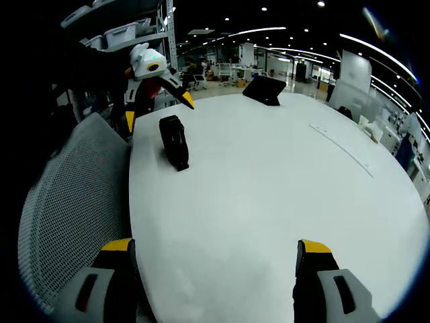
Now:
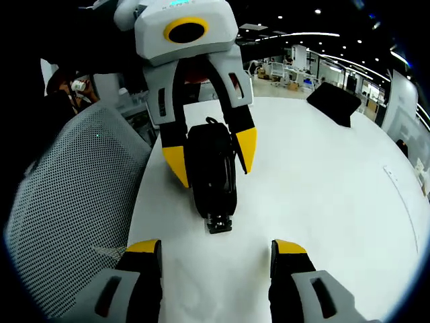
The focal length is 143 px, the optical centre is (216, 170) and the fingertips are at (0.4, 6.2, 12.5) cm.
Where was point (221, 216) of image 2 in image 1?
[183, 163]
